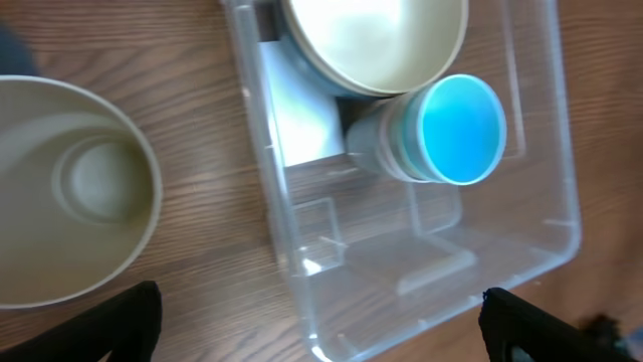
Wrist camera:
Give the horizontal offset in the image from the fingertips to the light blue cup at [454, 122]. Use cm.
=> 9.6 cm right
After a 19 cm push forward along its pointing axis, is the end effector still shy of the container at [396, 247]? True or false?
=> true
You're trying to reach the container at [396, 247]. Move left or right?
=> right
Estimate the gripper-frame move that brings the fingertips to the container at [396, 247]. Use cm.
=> 8.7 cm right, 16.8 cm down, 24.3 cm forward
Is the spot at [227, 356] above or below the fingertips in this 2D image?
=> below
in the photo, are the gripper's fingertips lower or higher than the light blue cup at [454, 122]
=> lower
